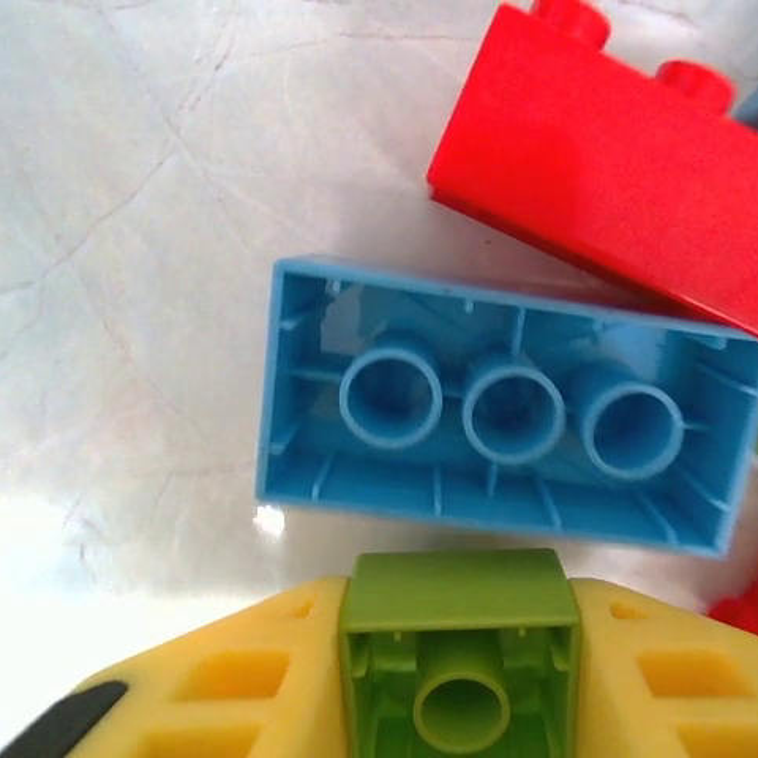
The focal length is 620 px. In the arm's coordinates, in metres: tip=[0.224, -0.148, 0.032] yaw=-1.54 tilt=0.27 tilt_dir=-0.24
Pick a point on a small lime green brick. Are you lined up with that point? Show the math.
Small lime green brick: at (458, 634)
Where the gripper would land: (462, 615)
Error right in the image ≈ -0.001 m
Error up in the image ≈ 0.003 m
Image right, in the arm's axes = (cos(yaw), sin(yaw)) = (cos(-1.54), sin(-1.54)) = (0.031, -1.000)
Image up, in the arm's axes = (-sin(yaw), cos(yaw)) = (1.000, 0.031)
Move = error right × image right + error up × image up = -0.001 × (0.031, -1.000) + 0.003 × (1.000, 0.031) = (0.003, 0.001) m
Target = tip + move = (0.224, -0.148) + (0.003, 0.001) = (0.227, -0.147) m
Distance to move = √(0.003² + 0.001²) = 0.003 m
Lined up (within 0.02 m)? 0.003 < 0.02, so yes
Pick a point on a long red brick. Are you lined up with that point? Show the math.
Long red brick: at (703, 196)
Where the gripper would land: (462, 615)
Error right in the image ≈ 0.026 m
Error up in the image ≈ 0.059 m
Image right, in the arm's axes = (cos(yaw), sin(yaw)) = (cos(-1.54), sin(-1.54)) = (0.031, -1.000)
Image up, in the arm's axes = (-sin(yaw), cos(yaw)) = (1.000, 0.031)
Move = error right × image right + error up × image up = 0.026 × (0.031, -1.000) + 0.059 × (1.000, 0.031) = (0.060, -0.024) m
Target = tip + move = (0.224, -0.148) + (0.060, -0.024) = (0.284, -0.172) m
Distance to move = √(0.060² + (-0.024)²) = 0.065 m
Lined up (within 0.02 m)? 0.065 ≥ 0.02, so no
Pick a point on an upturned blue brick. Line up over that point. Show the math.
Upturned blue brick: at (514, 411)
Where the gripper would land: (462, 615)
Error right in the image ≈ 0.008 m
Error up in the image ≈ 0.031 m
Image right, in the arm's axes = (cos(yaw), sin(yaw)) = (cos(-1.54), sin(-1.54)) = (0.031, -1.000)
Image up, in the arm's axes = (-sin(yaw), cos(yaw)) = (1.000, 0.031)
Move = error right × image right + error up × image up = 0.008 × (0.031, -1.000) + 0.031 × (1.000, 0.031) = (0.031, -0.007) m
Target = tip + move = (0.224, -0.148) + (0.031, -0.007) = (0.255, -0.155) m
Distance to move = √(0.031² + (-0.007)²) = 0.032 m
Lined up already (within 0.02 m)? 0.032 ≥ 0.02, so no
